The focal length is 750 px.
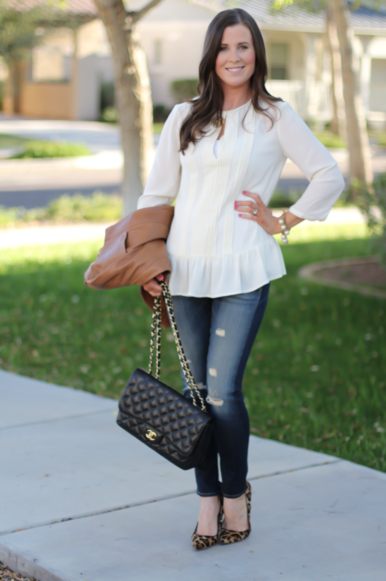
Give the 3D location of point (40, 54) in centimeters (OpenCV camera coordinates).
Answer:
(-734, -1131, 3611)

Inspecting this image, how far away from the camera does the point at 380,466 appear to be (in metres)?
3.98

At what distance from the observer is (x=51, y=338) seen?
248 inches

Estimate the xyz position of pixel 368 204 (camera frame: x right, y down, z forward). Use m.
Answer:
(1.70, -0.83, 7.28)

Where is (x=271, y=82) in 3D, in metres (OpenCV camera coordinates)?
(3.28, -8.69, 31.54)

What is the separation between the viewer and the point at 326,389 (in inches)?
206

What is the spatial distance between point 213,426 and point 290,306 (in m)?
4.50

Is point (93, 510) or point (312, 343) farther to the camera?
point (312, 343)

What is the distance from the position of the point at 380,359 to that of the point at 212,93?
3435 millimetres

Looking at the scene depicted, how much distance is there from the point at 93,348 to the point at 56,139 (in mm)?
20998

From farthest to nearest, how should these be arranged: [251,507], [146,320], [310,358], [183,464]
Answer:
1. [146,320]
2. [310,358]
3. [251,507]
4. [183,464]

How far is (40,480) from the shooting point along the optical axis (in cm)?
358

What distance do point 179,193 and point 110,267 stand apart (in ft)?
1.37

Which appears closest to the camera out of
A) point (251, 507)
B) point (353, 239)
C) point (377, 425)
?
point (251, 507)

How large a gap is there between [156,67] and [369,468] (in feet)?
107

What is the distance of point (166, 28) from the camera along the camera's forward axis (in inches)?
1305

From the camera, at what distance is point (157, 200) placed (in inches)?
121

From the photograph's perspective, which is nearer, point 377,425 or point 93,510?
point 93,510

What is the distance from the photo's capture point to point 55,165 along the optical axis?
20.1 meters

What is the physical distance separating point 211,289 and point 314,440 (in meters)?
1.87

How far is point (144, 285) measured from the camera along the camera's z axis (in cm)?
291

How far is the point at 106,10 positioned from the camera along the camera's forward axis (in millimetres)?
8885

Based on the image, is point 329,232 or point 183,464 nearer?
point 183,464
